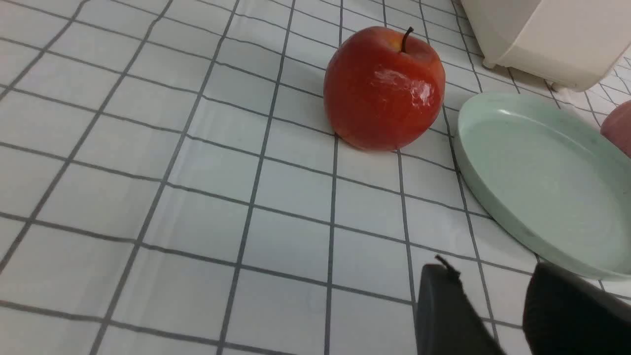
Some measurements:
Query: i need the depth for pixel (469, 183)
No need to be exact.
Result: About 311mm
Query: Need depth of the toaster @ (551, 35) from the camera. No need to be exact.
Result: About 404mm
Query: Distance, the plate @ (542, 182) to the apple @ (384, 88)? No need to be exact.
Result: About 167mm
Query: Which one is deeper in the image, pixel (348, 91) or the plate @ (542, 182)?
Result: The plate @ (542, 182)
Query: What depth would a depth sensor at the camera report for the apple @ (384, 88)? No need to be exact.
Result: About 262mm
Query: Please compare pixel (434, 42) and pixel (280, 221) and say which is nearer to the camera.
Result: Pixel (280, 221)
